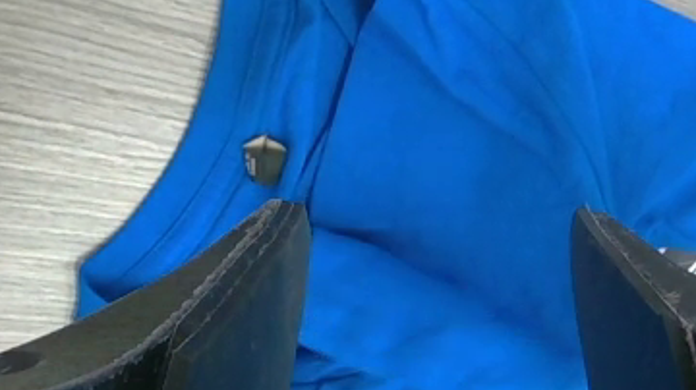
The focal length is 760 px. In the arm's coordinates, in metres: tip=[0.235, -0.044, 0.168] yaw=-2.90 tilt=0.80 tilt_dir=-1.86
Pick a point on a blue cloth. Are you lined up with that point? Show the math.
Blue cloth: pixel (463, 89)
Spot straight below the gripper: (252, 98)
Error right in the picture ~ 0.082 m
Error up in the picture ~ -0.002 m
Picture right, in the arm's axes = (cos(yaw), sin(yaw)) = (cos(-2.90), sin(-2.90)) = (-0.971, -0.239)
Picture up, in the arm's axes = (-sin(yaw), cos(yaw)) = (0.239, -0.971)
Move = error right * picture right + error up * picture up = 0.082 * (-0.971, -0.239) + (-0.002) * (0.239, -0.971) = (-0.080, -0.018) m
Target = tip + move = (0.235, -0.044) + (-0.080, -0.018) = (0.155, -0.062) m
Distance to move = sqrt((-0.080)**2 + (-0.018)**2) = 0.082 m
Lined up (within 0.02 m)? 0.082 >= 0.02, so no
